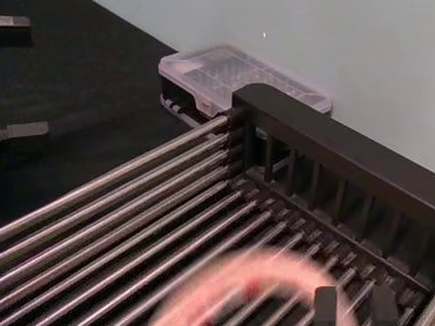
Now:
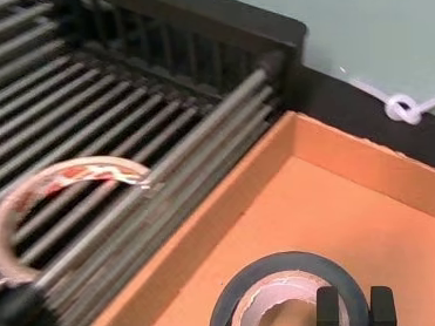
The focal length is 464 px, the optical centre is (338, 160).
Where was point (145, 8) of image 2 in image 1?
[328, 162]
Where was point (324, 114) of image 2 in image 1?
out of view
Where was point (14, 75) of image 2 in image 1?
[180, 200]
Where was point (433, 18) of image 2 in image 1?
out of view
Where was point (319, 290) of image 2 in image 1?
out of view
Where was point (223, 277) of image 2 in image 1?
out of view
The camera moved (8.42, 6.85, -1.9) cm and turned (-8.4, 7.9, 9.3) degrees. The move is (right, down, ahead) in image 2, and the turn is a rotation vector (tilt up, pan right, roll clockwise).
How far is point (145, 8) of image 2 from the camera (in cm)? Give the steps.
Match in image 1: (328, 162)
Lens distortion: small
Without the rotation = (328, 162) rotated by (8.4, -7.9, -9.3) degrees = (258, 100)
Parallax in x = 258 - 145 = 113 px
Pixels from centre = 258 - 338 = -80 px
Depth = (focal length * move right - pixels from centre * move ahead) / parallax = (464 * 8.42 - (-80) * (-1.9)) / 113 = (3906.88 - 152) / 113 = 3754.88 / 113 = 33.2 cm
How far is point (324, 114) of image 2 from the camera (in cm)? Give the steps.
Match in image 1: out of view, so can't triangulate
Estimated depth: about 38.3 cm
